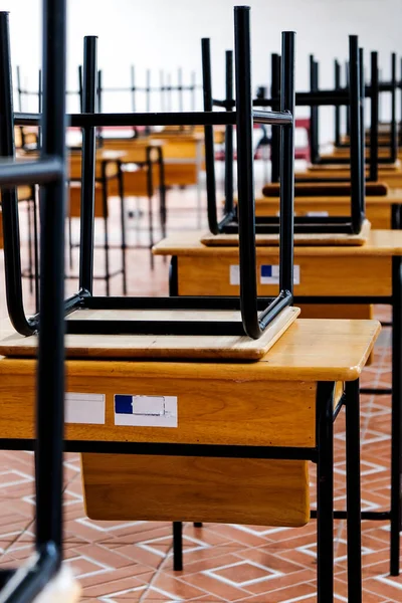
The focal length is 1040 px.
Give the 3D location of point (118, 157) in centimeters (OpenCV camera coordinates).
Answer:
(-49, -85, 611)

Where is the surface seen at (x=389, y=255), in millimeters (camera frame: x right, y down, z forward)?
(476, -115, 2617)

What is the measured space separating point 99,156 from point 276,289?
3542 millimetres

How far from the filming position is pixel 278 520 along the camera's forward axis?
6.40 feet

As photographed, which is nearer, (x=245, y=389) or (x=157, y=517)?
(x=245, y=389)

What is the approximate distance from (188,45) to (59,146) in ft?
39.7

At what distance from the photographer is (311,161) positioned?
5.34 metres

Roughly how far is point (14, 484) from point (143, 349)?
70.7 inches

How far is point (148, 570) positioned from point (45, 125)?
1.98 meters

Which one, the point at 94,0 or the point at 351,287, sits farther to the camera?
the point at 94,0

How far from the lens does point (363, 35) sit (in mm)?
12211

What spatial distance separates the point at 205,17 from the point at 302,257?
397 inches

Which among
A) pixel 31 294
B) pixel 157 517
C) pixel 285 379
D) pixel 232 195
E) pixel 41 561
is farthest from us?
pixel 31 294

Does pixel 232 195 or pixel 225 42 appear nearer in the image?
pixel 232 195

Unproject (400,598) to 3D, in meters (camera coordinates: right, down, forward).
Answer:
(0.45, 0.68, 2.36)

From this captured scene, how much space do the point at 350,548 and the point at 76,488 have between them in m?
1.46

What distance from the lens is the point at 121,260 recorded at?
7.87 metres

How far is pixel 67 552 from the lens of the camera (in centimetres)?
268

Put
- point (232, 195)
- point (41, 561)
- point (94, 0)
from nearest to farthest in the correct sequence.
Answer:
point (41, 561) < point (232, 195) < point (94, 0)

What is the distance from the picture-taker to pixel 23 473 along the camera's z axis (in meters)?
3.35

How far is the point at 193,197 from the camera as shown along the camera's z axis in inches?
499

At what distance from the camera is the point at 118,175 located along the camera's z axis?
6672 mm

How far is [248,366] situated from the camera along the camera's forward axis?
1.54 metres
